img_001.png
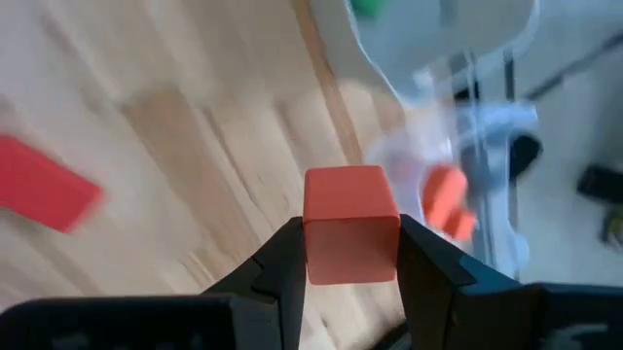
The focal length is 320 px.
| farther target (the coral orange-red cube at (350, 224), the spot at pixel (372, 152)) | the spot at pixel (372, 152) |
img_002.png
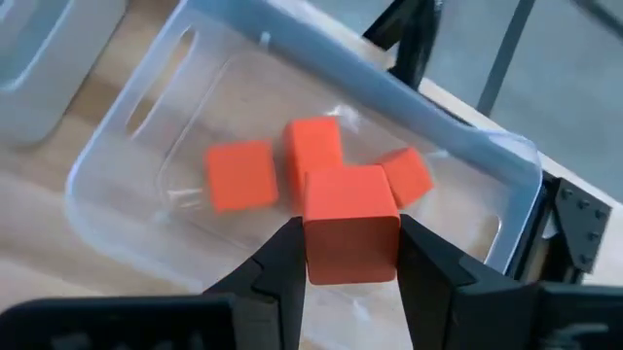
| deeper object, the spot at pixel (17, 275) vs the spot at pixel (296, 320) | the spot at pixel (17, 275) |
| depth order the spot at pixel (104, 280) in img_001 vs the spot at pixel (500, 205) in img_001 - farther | the spot at pixel (500, 205) in img_001 |
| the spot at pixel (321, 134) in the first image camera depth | 27 cm |
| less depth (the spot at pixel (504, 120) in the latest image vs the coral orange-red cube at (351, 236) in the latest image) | the coral orange-red cube at (351, 236) in the latest image |
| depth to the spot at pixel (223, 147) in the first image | 23 cm |
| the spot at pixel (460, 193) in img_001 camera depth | 32 cm |
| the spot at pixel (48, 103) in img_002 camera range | 18 cm |
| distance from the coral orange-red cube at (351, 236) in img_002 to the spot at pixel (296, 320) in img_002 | 3 cm |
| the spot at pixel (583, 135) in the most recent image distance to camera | 153 cm |
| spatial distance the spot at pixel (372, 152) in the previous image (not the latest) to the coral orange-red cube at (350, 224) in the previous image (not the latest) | 21 cm |
